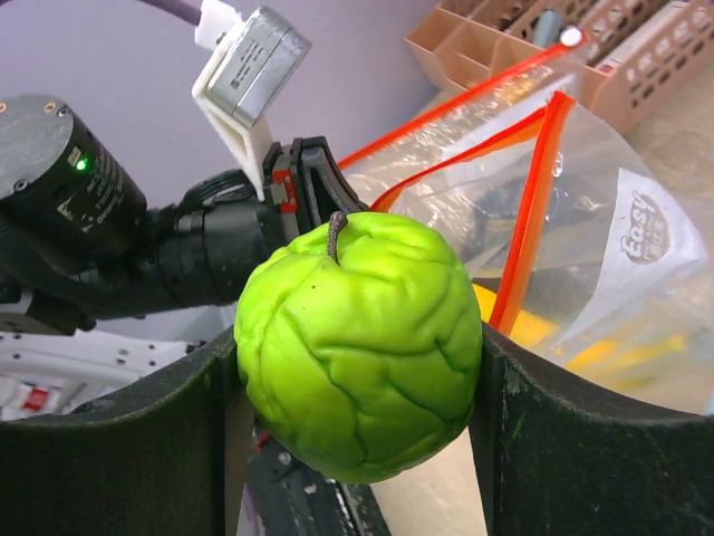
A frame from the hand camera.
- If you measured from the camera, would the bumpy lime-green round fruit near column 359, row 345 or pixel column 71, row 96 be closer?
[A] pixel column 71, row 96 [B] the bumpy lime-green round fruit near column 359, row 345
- [B]
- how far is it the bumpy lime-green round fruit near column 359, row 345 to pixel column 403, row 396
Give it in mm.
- 16 millimetres
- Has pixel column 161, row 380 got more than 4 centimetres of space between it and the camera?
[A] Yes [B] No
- [A]
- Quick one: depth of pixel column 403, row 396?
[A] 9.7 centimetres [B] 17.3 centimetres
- [A]
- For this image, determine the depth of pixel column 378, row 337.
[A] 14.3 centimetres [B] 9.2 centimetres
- [B]
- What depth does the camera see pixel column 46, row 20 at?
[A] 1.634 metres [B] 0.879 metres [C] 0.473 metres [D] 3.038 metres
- [C]
